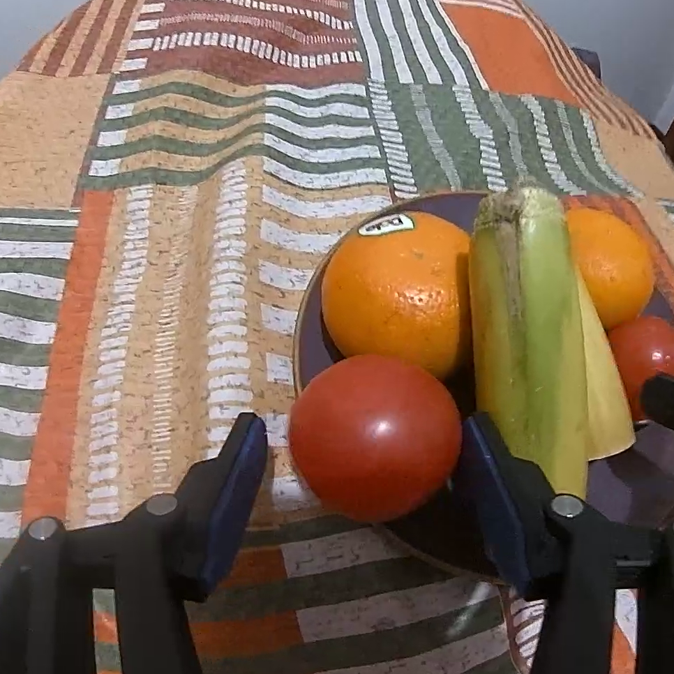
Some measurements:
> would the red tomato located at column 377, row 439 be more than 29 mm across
Yes
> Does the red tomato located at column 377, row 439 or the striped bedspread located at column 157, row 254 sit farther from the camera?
striped bedspread
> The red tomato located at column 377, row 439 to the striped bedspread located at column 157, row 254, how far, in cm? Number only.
16.6
